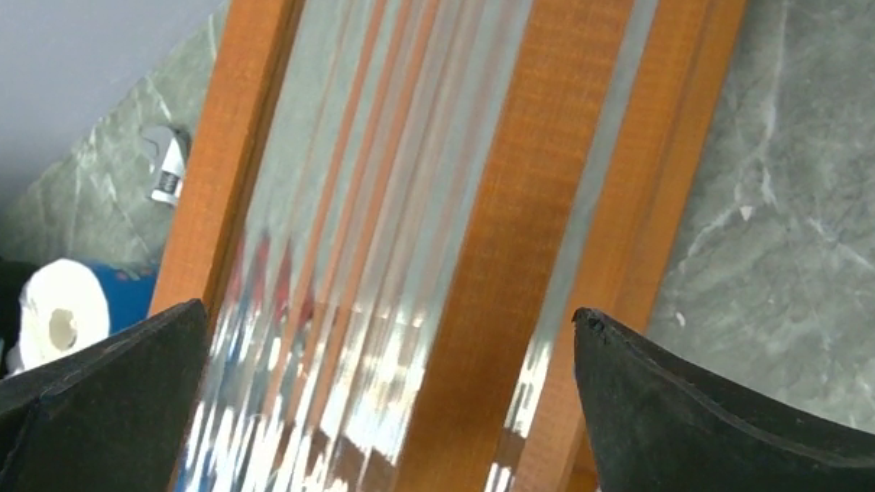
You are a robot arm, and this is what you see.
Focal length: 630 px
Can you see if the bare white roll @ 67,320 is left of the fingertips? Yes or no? yes
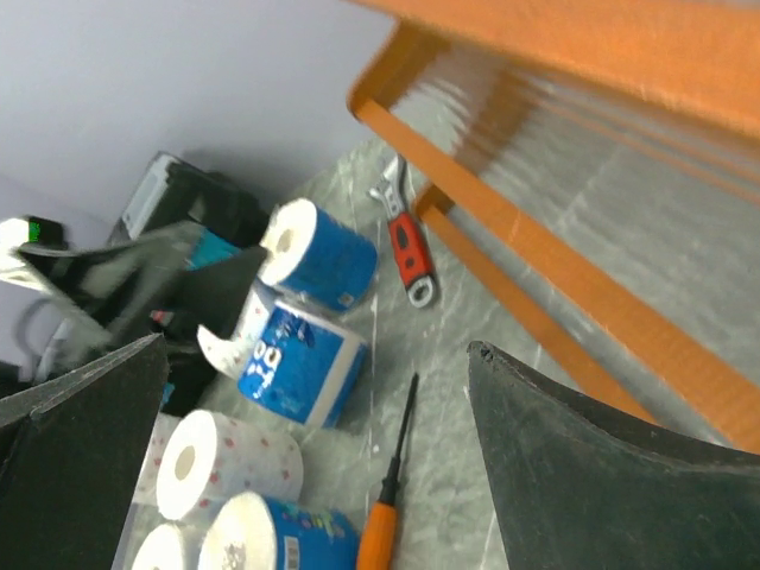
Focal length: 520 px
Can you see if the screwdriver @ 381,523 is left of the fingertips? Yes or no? no
